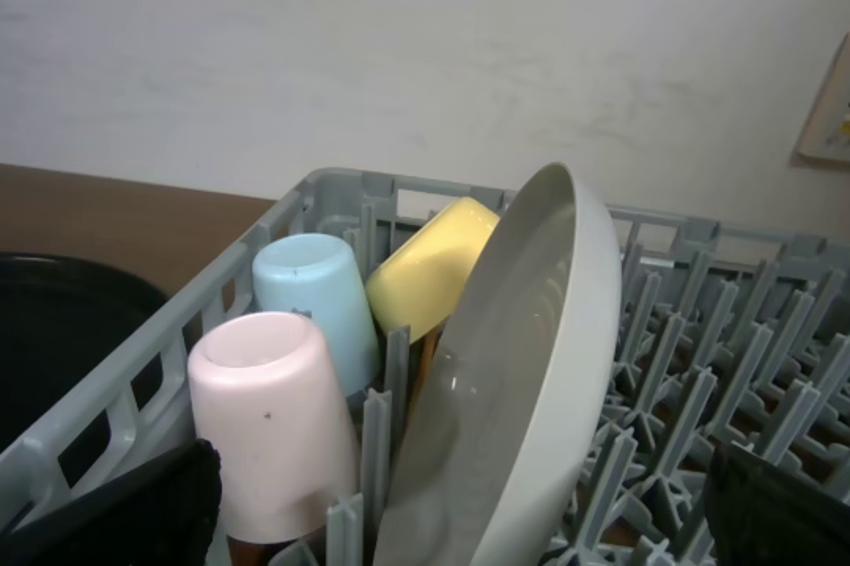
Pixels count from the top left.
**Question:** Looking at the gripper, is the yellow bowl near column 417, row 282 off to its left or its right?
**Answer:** left

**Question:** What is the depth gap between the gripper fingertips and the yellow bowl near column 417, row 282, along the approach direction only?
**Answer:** roughly 21.3 centimeters

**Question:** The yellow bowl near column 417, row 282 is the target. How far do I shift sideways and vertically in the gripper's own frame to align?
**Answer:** left by 2.7 centimeters, down by 6.0 centimeters

